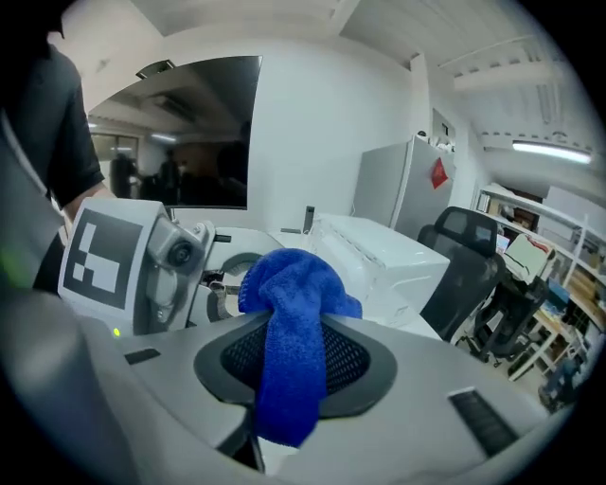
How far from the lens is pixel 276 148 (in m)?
0.918

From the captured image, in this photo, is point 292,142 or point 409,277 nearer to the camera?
point 409,277

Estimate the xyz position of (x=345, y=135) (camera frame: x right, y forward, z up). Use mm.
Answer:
(343, 940, 813)

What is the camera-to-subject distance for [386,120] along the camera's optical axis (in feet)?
2.977

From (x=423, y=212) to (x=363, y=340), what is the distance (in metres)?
0.975

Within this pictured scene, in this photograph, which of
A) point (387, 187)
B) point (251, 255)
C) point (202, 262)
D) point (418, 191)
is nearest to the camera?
point (202, 262)

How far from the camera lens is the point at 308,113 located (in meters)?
0.840

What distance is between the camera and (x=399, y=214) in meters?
0.686

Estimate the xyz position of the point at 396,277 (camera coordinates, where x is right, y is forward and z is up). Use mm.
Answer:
(194, 256, -74)

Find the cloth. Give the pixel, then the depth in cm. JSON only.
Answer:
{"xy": [294, 314], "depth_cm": 8.9}

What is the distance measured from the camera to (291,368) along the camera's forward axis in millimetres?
79

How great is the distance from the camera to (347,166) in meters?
1.044

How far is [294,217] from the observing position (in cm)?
115.1

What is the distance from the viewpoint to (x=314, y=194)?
3.621 ft

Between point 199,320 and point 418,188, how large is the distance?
3.198 feet

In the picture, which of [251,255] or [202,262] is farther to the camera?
[251,255]

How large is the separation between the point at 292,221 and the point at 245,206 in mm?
596

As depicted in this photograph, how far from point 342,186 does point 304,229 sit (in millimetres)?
477
